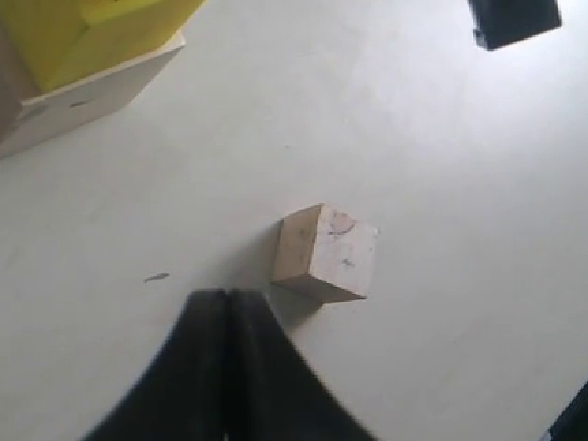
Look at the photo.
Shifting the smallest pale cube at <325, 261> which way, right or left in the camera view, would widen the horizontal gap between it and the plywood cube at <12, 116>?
right
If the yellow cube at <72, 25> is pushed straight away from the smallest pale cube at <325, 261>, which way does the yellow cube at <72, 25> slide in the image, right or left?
left
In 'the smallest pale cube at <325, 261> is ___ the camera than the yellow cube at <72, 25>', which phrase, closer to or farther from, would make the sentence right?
farther from
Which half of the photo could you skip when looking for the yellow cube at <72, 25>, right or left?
right
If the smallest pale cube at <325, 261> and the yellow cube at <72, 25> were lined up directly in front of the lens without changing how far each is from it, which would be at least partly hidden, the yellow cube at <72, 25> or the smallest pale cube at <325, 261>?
the smallest pale cube
